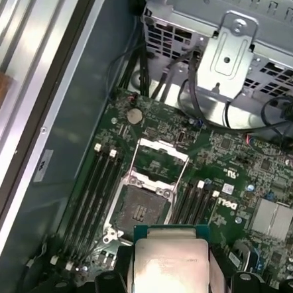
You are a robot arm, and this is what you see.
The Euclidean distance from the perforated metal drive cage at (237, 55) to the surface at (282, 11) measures 67 millimetres.
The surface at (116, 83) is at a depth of 363 millimetres.
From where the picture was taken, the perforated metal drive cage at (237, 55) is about 264 millimetres away.
